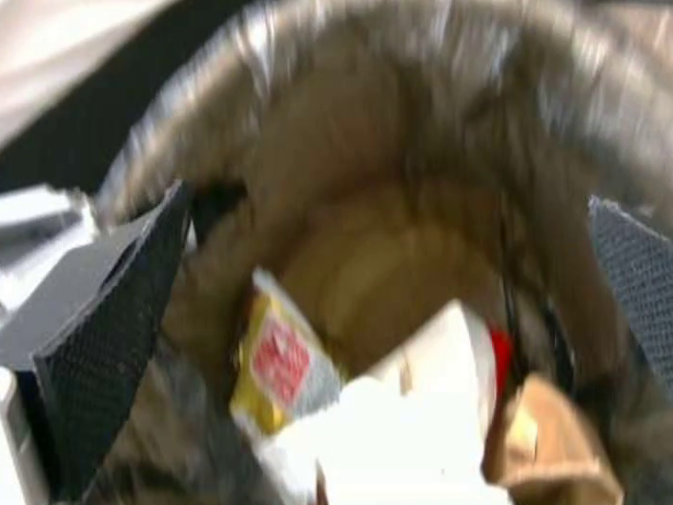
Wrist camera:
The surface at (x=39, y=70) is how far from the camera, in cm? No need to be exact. 59
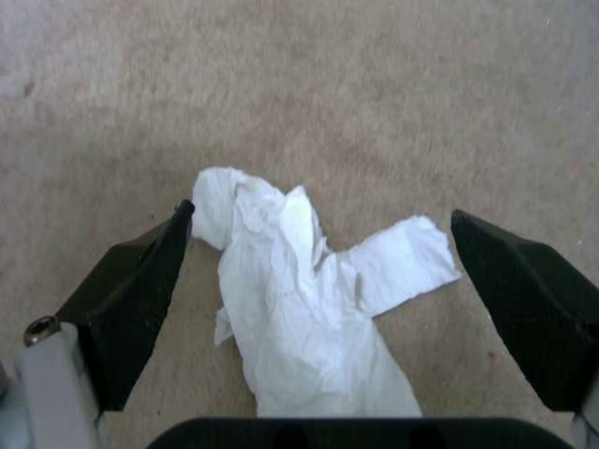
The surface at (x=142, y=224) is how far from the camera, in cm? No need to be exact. 22
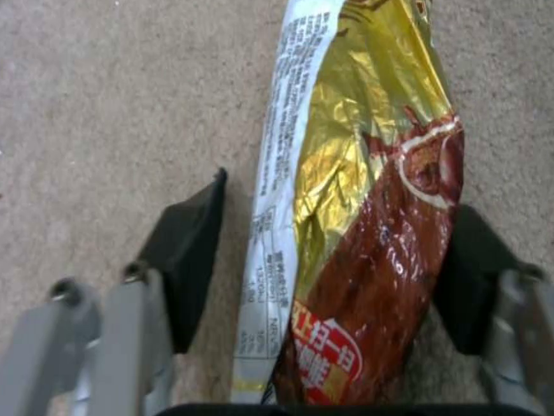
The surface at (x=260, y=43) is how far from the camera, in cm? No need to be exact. 15
